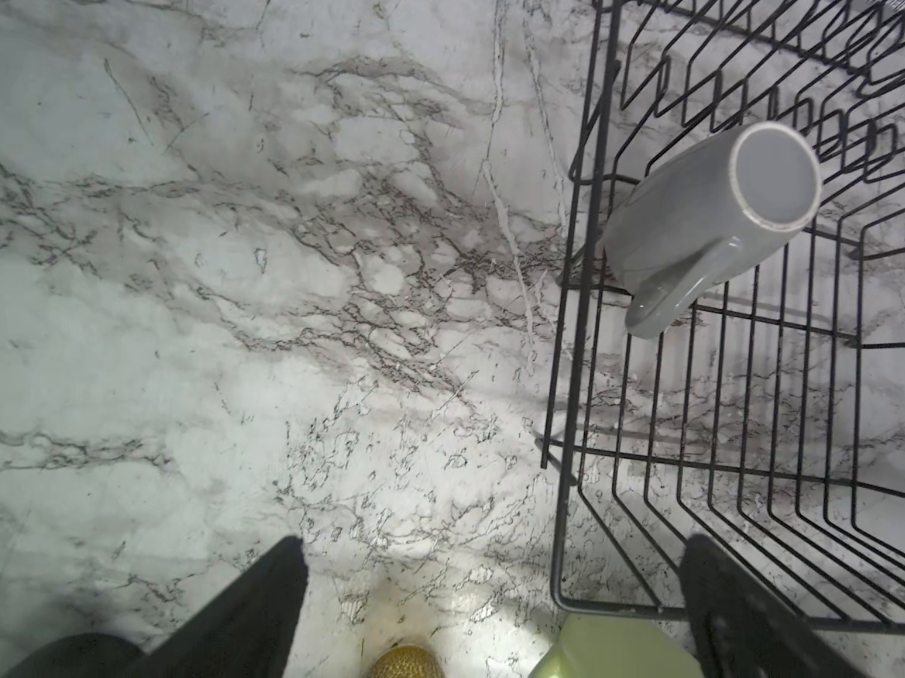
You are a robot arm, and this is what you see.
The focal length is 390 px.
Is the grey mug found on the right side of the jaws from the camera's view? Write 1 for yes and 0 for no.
1

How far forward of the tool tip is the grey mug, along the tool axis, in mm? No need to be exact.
approx. 136 mm

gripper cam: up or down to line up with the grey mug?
up

